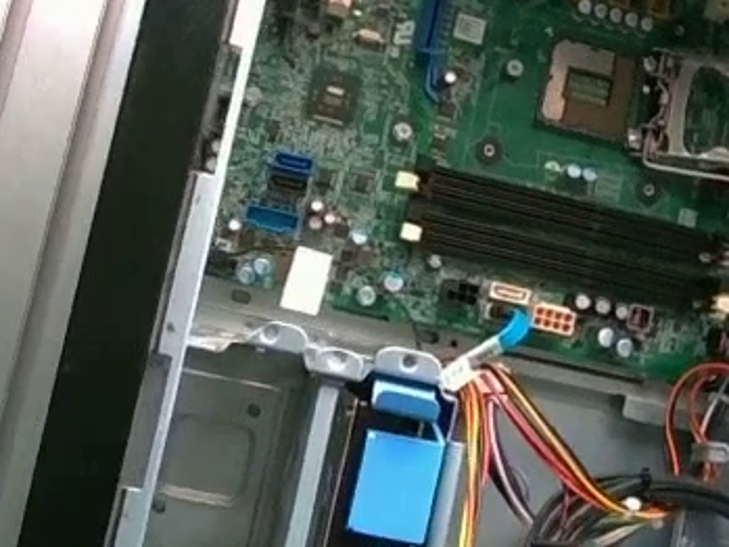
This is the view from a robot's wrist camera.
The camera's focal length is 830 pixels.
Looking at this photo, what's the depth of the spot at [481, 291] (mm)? 356 millimeters.
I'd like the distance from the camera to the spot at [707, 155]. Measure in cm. 36.0 centimeters.
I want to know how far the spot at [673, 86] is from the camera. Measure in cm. 36.7 centimeters.
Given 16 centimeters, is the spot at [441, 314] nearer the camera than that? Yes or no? No.
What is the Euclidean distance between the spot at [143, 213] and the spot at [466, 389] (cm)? 15.6 centimeters.
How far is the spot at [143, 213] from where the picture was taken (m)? 0.189 meters.
